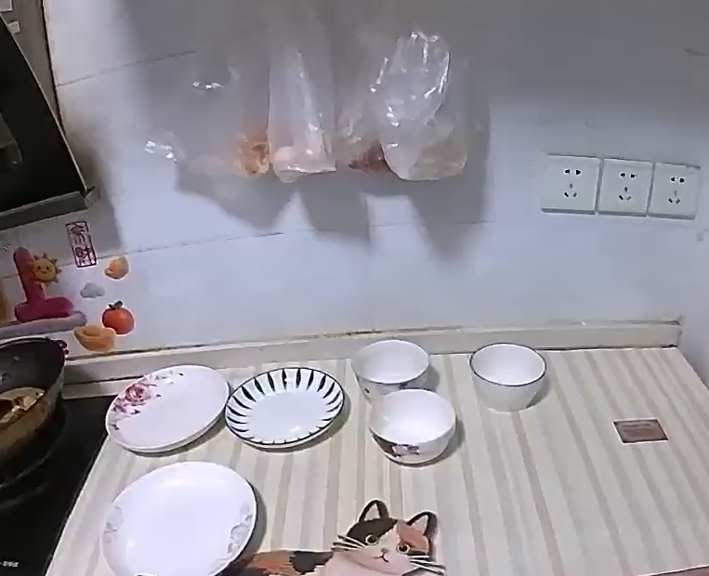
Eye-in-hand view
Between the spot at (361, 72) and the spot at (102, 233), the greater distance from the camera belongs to the spot at (102, 233).
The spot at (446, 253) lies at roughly 87.6 cm from the camera.
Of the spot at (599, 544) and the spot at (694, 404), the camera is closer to the spot at (599, 544).
